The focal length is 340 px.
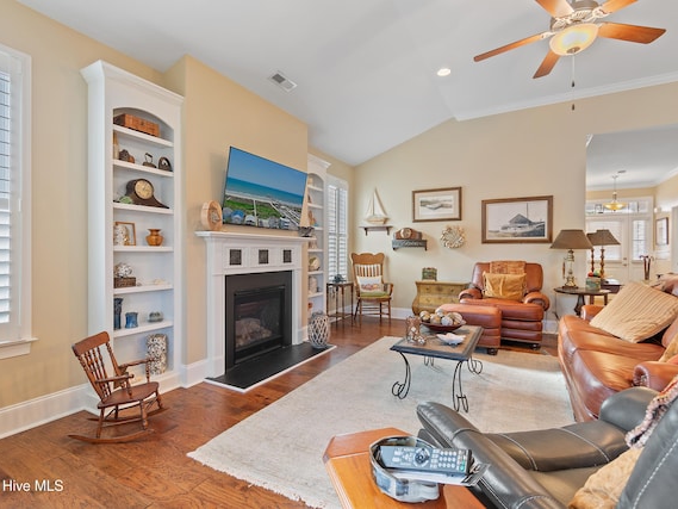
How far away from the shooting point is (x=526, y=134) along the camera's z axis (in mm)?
5228

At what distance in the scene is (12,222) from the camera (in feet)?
7.54

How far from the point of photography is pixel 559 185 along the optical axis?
5064 millimetres

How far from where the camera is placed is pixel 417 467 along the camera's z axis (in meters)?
0.82

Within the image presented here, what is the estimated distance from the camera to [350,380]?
322cm

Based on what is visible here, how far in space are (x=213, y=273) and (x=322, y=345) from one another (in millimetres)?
1692

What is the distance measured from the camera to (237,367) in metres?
3.53

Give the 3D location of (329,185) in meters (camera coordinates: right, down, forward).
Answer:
(-0.17, -1.23, 5.96)

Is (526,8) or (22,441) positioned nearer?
(22,441)

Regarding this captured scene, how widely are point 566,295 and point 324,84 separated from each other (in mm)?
4587

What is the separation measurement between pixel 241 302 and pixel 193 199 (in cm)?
119

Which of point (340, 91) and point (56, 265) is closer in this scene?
point (56, 265)

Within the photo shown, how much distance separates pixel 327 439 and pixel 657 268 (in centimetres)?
934

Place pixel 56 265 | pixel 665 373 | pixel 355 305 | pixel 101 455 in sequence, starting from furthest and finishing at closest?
pixel 355 305, pixel 56 265, pixel 101 455, pixel 665 373

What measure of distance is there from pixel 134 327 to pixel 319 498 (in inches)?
84.4

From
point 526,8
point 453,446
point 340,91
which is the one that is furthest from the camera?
point 340,91

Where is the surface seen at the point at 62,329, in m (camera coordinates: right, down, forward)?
(-2.13, 0.58, 2.57)

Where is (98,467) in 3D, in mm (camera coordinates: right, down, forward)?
(-1389, 1230, 1922)

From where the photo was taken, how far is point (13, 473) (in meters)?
1.87

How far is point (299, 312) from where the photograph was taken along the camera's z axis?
448 cm

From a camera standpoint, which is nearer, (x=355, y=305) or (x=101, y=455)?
(x=101, y=455)

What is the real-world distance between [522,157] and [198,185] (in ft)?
15.6

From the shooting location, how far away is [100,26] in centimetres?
265
